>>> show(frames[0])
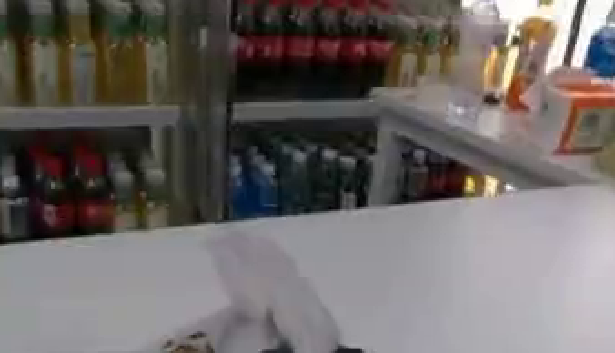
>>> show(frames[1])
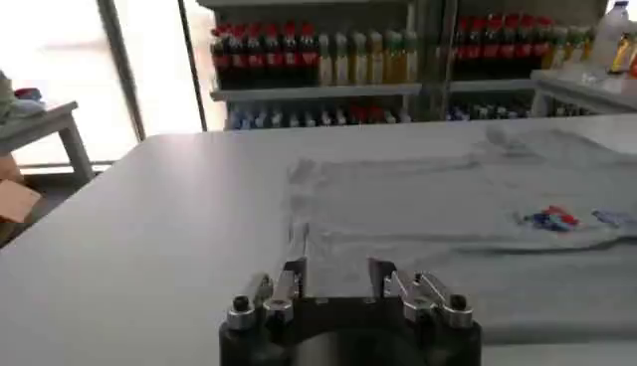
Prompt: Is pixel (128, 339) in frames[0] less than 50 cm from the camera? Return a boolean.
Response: True

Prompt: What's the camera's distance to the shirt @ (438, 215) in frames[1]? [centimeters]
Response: 38.9

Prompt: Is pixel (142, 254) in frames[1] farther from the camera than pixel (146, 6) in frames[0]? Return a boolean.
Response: False

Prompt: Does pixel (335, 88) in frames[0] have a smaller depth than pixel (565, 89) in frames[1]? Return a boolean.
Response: False

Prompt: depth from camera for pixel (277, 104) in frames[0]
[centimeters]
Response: 135.2

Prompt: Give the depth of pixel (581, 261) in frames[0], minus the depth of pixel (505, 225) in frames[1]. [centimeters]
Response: 19.0

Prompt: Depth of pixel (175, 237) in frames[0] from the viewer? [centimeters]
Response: 50.5

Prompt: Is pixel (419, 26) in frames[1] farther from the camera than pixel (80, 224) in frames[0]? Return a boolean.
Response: True

